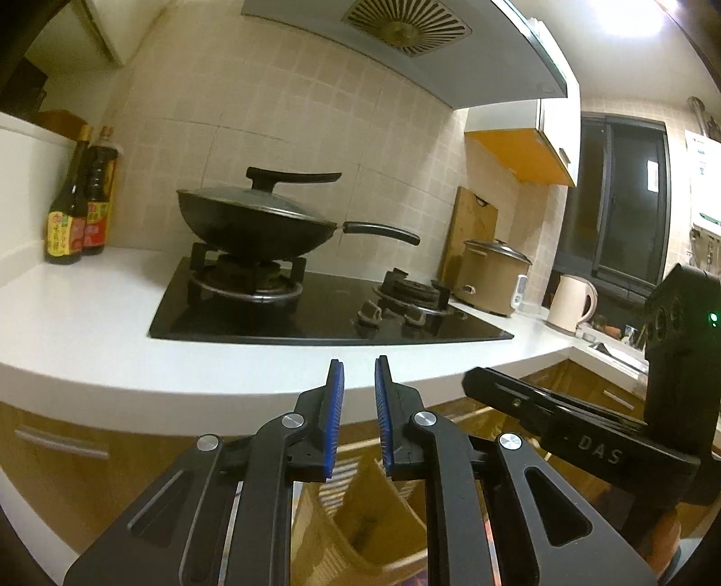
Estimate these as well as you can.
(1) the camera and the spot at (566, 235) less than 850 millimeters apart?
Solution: no
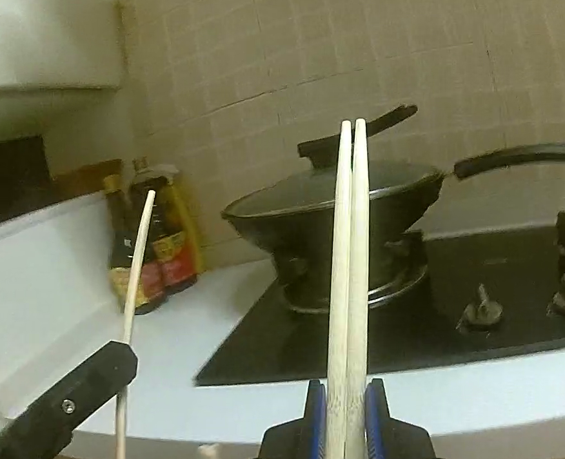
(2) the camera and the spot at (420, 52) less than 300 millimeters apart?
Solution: no
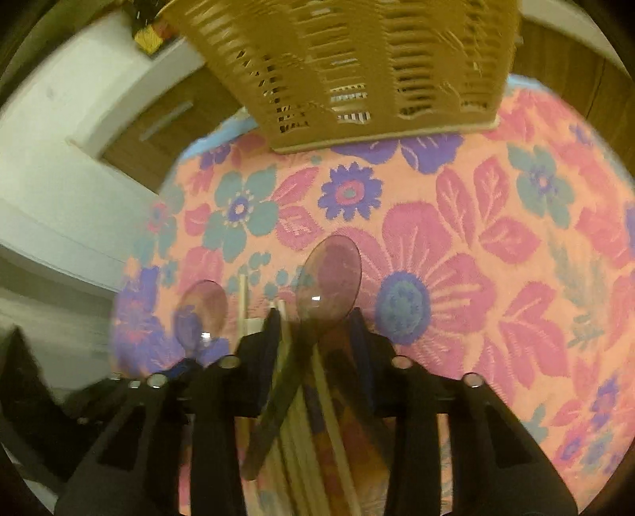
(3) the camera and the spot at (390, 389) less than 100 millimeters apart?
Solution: yes
